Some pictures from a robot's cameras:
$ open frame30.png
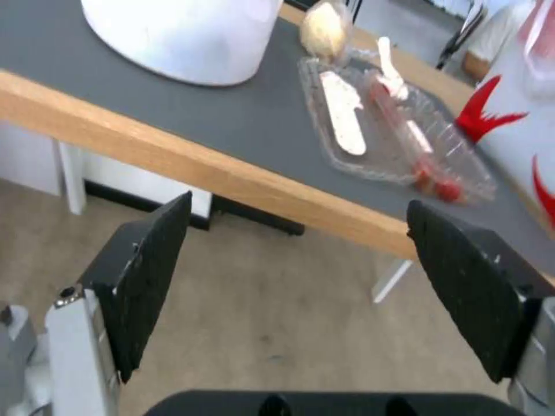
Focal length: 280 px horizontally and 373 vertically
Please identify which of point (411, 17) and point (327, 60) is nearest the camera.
Point (327, 60) is in front.

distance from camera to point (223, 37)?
24 centimeters.

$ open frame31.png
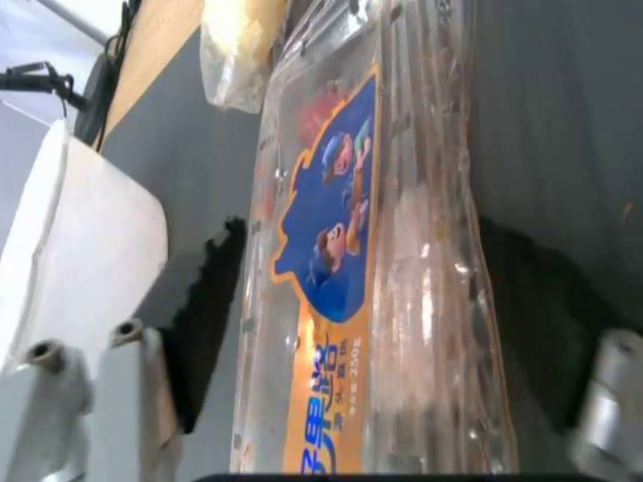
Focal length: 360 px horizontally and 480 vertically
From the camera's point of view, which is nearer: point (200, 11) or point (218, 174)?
Point (218, 174) is closest.

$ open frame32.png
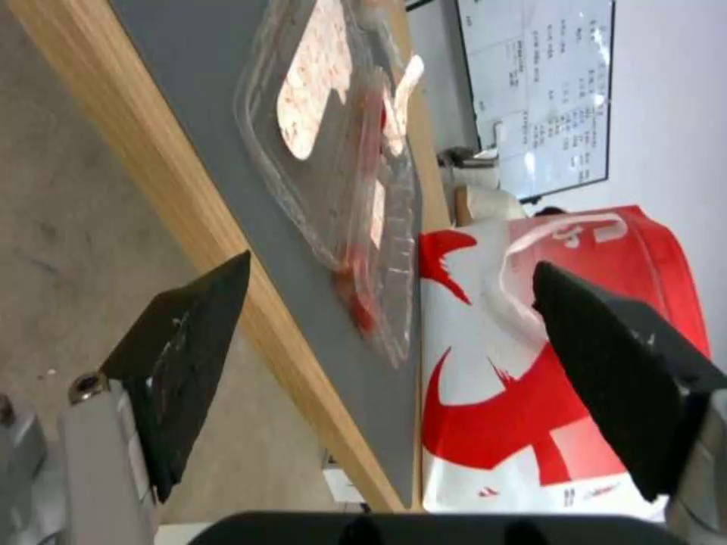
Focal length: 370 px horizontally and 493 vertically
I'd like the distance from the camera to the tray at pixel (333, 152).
29 centimeters from the camera.

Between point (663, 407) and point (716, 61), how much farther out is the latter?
Point (716, 61) sits 237 centimeters further back.

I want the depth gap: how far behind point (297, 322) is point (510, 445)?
By about 17 centimeters.

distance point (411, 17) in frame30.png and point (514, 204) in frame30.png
Straight line: 304 centimeters.

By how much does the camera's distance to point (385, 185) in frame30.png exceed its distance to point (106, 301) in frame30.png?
22 centimeters behind.

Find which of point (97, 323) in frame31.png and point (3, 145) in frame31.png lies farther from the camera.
It would be point (3, 145) in frame31.png.

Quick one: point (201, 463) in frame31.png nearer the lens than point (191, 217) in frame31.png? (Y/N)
Y.

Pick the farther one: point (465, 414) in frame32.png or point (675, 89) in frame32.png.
Point (675, 89) in frame32.png is the more distant one.

